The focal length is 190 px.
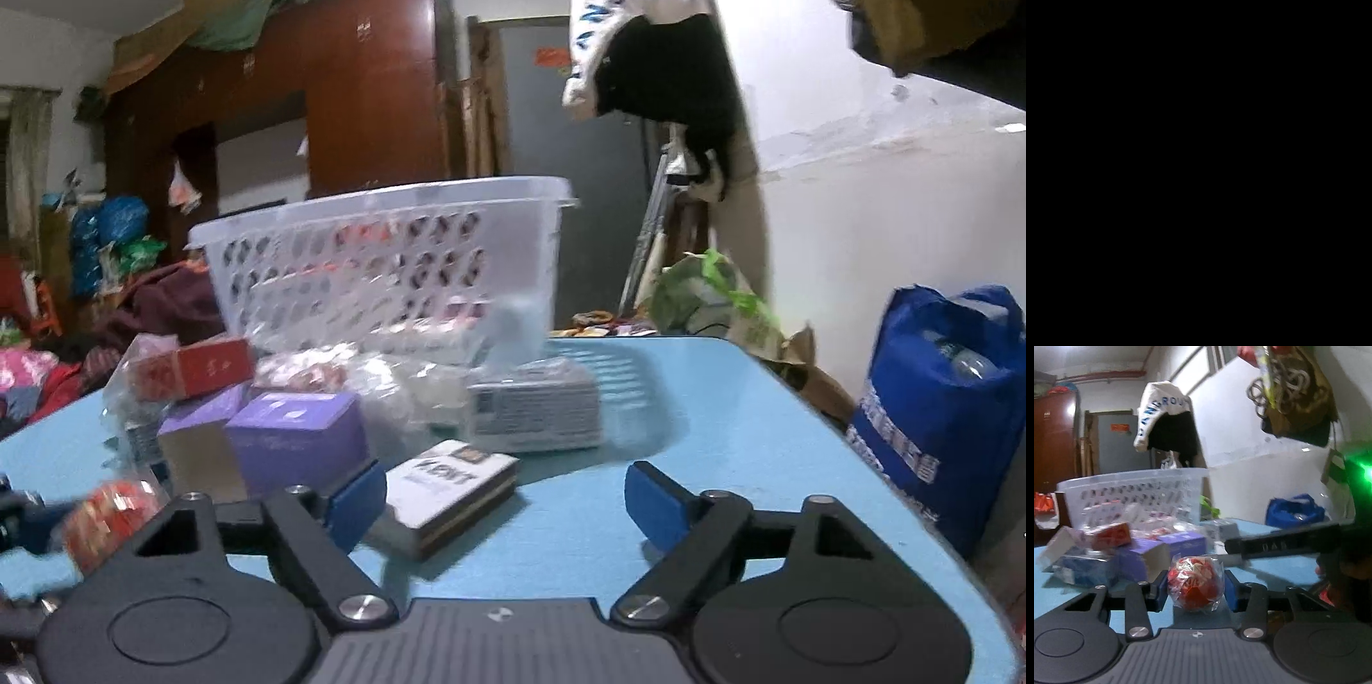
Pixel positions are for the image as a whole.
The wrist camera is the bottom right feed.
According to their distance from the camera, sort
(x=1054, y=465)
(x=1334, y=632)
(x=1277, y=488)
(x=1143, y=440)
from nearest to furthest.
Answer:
(x=1334, y=632) < (x=1277, y=488) < (x=1143, y=440) < (x=1054, y=465)

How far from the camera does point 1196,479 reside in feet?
1.18

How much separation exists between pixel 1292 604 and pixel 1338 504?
0.69 meters

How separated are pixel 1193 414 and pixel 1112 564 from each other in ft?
5.00

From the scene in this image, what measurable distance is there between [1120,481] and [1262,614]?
279 mm

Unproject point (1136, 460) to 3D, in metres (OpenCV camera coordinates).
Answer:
(-0.939, -0.787, 2.593)

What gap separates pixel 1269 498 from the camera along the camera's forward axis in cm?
90.2

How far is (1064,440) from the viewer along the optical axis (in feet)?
5.86

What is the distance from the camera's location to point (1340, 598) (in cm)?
12.6

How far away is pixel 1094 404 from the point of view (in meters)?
2.30

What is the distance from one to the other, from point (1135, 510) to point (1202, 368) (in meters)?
1.44

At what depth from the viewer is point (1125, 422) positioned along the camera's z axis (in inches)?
94.88

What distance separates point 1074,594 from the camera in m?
0.16

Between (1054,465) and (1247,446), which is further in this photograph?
(1054,465)

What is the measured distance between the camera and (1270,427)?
592mm

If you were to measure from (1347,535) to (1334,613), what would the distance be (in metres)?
0.08

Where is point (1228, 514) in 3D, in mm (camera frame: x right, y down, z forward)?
(163, -3, 1242)

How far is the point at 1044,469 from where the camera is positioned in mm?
1698

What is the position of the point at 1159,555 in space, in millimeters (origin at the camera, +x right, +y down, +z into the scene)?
(-46, 42, 196)

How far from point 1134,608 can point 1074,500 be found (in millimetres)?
272

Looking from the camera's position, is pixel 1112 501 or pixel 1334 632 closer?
pixel 1334 632

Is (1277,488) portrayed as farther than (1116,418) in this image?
No

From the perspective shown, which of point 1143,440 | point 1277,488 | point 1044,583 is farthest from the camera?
point 1143,440
